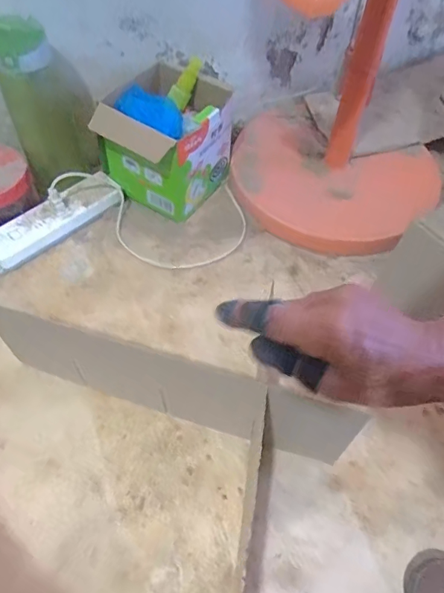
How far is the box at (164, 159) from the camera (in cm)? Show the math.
Opposite edges: (163, 62), (163, 215)
True span ≈ 21.1 cm
Span in pixels = 215 - 62 = 153 px
Focal length ≈ 460 px
Distance = focal length * true span / span in pixels = 460 * 21.1 / 153 = 63.4 cm
